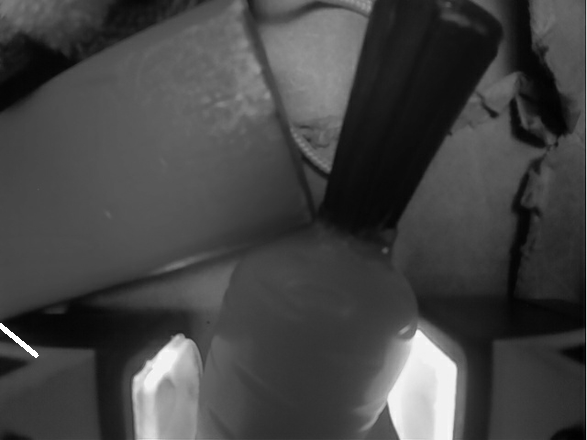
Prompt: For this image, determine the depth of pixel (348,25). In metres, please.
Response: 0.06 metres

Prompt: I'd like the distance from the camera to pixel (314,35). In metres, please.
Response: 0.06 metres

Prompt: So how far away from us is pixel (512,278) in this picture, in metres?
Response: 0.07 metres

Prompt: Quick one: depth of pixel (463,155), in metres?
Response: 0.07 metres

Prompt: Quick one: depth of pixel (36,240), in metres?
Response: 0.06 metres

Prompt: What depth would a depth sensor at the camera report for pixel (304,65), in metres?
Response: 0.06 metres

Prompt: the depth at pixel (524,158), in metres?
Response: 0.07 metres

